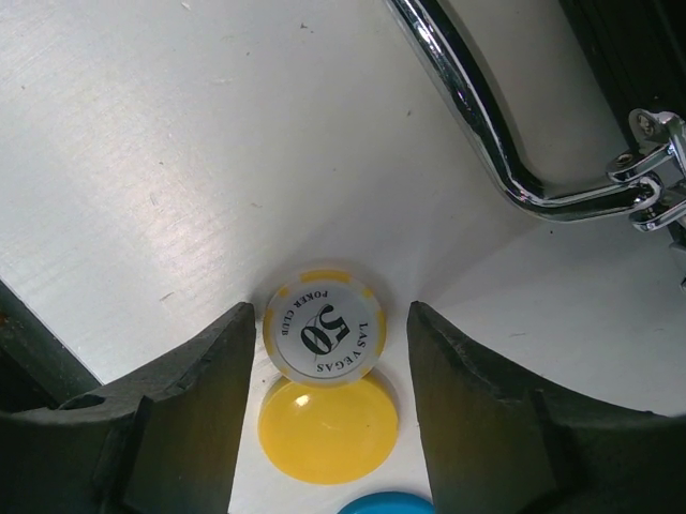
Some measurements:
The z-distance from the camera to the surface at (546, 67) is 13.0 cm.
Seen from the camera, the surface at (649, 182) lies at a depth of 10.9 cm.
The distance between the lens and the surface at (353, 289) is 14.5 cm.
The depth of the surface at (502, 146) is 12.7 cm.
Relative to the camera, the surface at (296, 360) sits at a depth of 14.9 cm.
From where the picture was taken, the surface at (332, 443) is about 16.6 cm away.
The distance between the lens and the surface at (558, 200) is 12.5 cm.
The Euclidean distance from the surface at (296, 360) to the surface at (332, 443) measures 4.0 cm.
